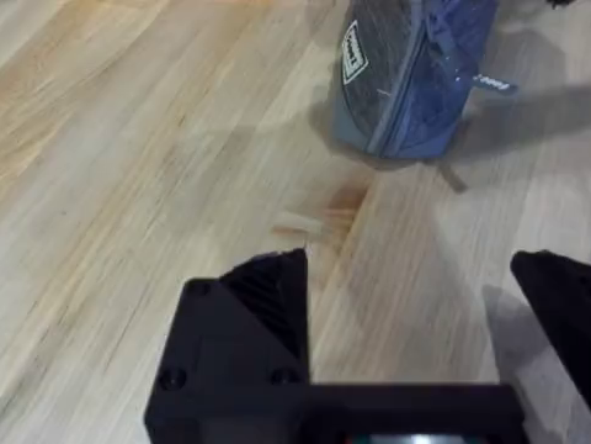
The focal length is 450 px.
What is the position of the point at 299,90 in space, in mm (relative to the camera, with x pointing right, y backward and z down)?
(3, -329, -96)

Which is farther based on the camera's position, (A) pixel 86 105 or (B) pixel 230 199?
(A) pixel 86 105

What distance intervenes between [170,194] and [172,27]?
0.164 metres

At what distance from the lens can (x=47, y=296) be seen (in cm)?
27.0

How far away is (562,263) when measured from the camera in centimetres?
17.2

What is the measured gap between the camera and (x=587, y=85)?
12.06 inches

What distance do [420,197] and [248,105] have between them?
0.141m

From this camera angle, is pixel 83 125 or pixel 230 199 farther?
pixel 83 125

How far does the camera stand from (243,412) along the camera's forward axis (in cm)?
10.7

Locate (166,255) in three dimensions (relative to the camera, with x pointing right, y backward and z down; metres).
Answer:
(-0.078, -0.276, 0.021)

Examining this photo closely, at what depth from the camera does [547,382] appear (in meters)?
0.220

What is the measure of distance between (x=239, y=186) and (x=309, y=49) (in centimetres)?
13.2

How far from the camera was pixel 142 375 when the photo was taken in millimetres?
243

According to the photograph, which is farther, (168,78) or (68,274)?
(168,78)

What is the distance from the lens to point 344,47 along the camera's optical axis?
29.1cm

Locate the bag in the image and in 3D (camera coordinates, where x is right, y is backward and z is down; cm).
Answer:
(411, 74), at (6.2, -23.7, -7.8)

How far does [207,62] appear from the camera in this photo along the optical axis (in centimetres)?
35.3

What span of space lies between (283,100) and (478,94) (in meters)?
0.138
